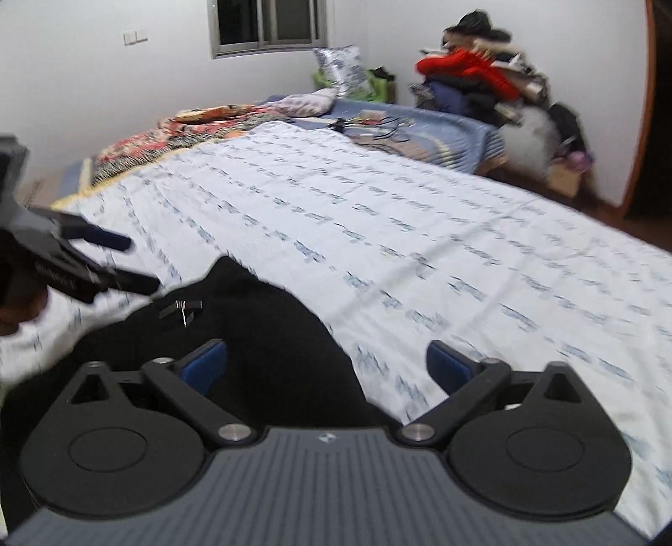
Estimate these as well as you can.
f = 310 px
Camera distance of the spot at pixel column 293, row 220? Use m. Digits only. 0.4
How far is the spot at pixel column 204, row 155 from me, looking through this camera? Use m. Digits only. 0.7
Depth to the spot at pixel column 153, row 65, please. Use m. Digits only. 1.7
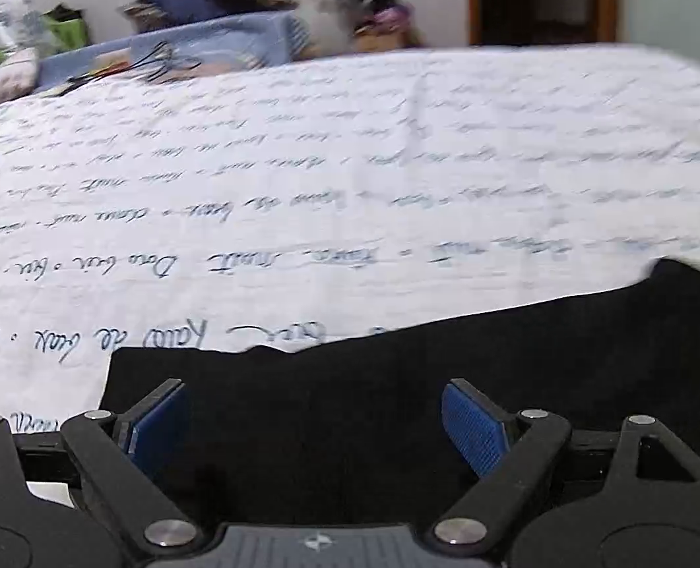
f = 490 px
Camera distance of the spot at pixel column 20, row 203? Use m. Digits only. 0.4
How far is the spot at pixel column 547, row 37 from me, looking through this camera? Use m. Digits only. 2.9
Depth to the spot at pixel column 415, row 208, please. Use m. Digits only. 0.3
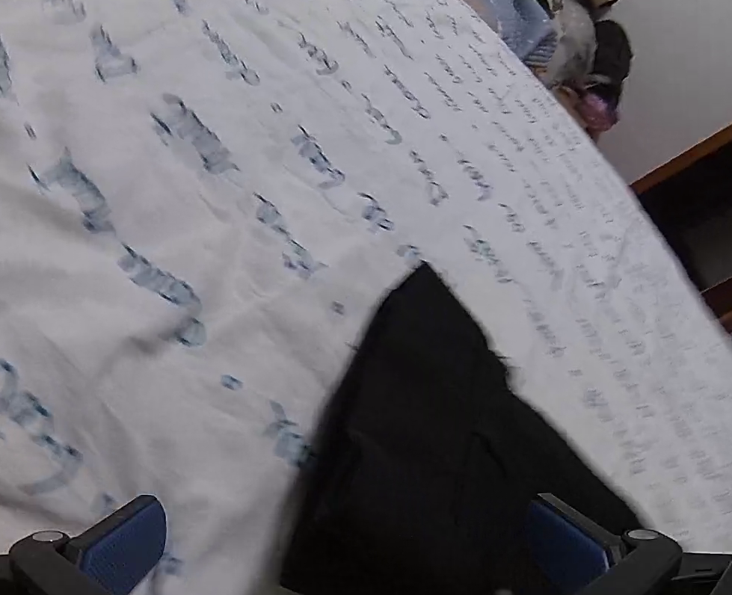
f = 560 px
Camera distance of the spot at pixel column 684, row 37? Use m. Digits only. 2.2
How far is the spot at pixel column 374, row 117 from me, looking through this camera? Use m. Digits only. 0.3
Depth to the spot at pixel column 432, row 350, please. Use m. Digits only. 0.2
